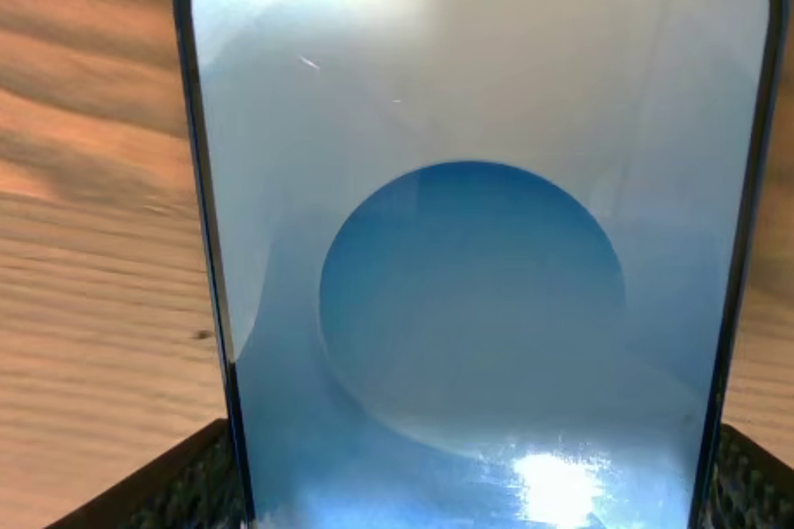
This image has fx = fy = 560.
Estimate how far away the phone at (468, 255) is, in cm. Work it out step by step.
Real size ≈ 7.5 cm
Opposite edges: (208, 255), (744, 255)
Apparent size = 744 - 208 = 536 px
Distance = focal length · real size / apparent size = 560 · 7.5 / 536 = 7.8 cm
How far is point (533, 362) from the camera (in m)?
0.082
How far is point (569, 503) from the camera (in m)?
0.089
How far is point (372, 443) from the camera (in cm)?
8.7
